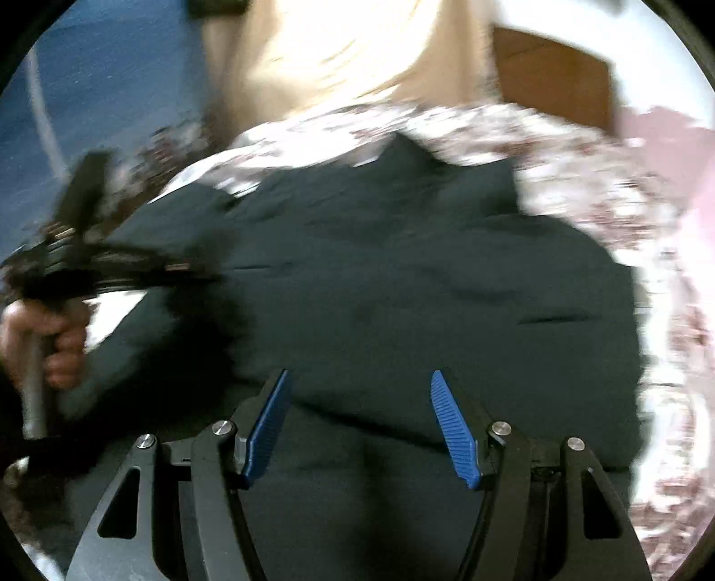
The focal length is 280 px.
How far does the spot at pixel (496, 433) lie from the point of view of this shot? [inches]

Around 2.7 in.

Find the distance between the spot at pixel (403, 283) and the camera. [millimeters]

Around 231 mm.

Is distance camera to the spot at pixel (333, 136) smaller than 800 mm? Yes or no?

Yes.

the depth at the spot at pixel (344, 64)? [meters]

Around 0.839 m.

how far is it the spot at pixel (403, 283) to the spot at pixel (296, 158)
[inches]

Around 14.8 in.

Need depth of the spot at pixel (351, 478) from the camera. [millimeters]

Around 126 mm.

